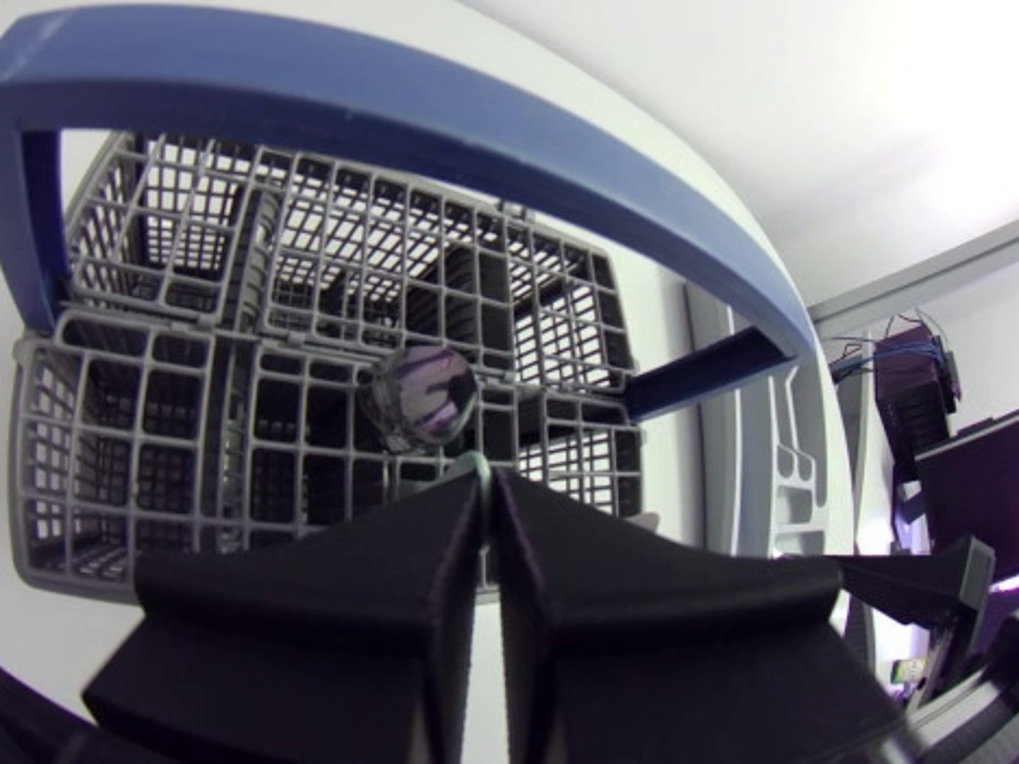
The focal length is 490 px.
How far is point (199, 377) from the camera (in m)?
0.113
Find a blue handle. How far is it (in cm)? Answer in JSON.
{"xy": [462, 131], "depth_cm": 5.4}
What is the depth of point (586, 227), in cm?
7.1
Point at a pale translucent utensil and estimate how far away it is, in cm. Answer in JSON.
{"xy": [425, 401], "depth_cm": 12.1}
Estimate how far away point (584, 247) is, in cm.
22.1
